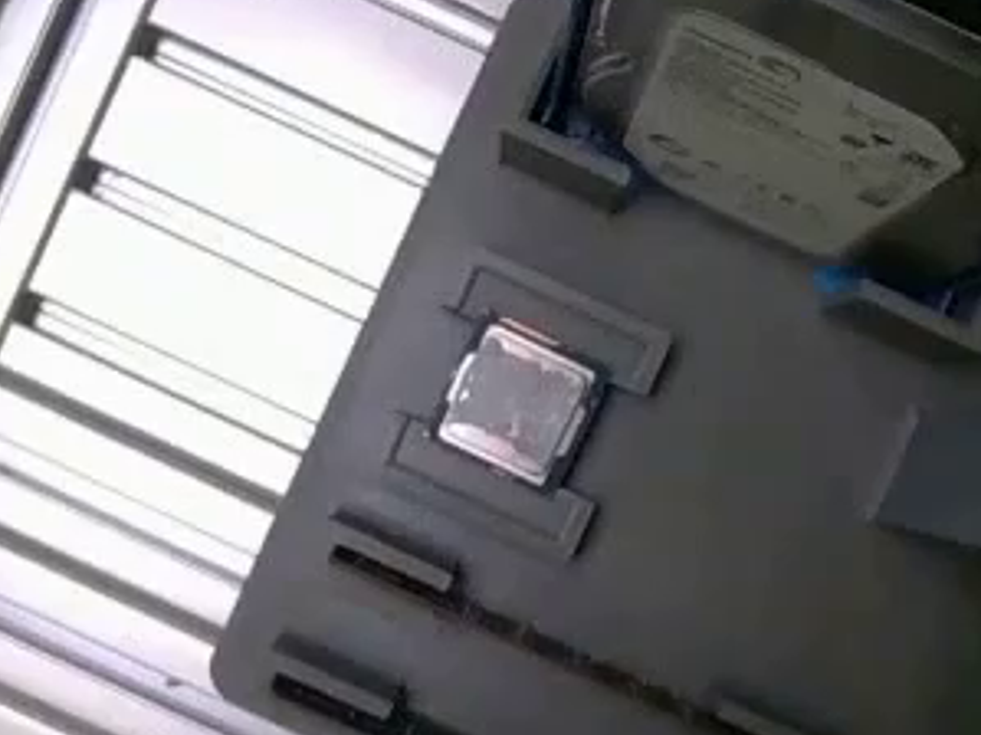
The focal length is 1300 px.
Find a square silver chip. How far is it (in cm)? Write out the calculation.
Position in the image: (520, 401)
Edges: (456, 371), (579, 433)
Span in pixels = sqrt((579 - 456)^2 + (433 - 371)^2) = 138 px
True span ≈ 3.5 cm
Distance from the camera = focal length * true span / span in pixels = 1300 * 3.5 / 138 = 33.0 cm
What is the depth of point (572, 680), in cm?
34.4
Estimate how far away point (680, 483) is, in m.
0.34
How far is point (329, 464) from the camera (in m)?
0.34
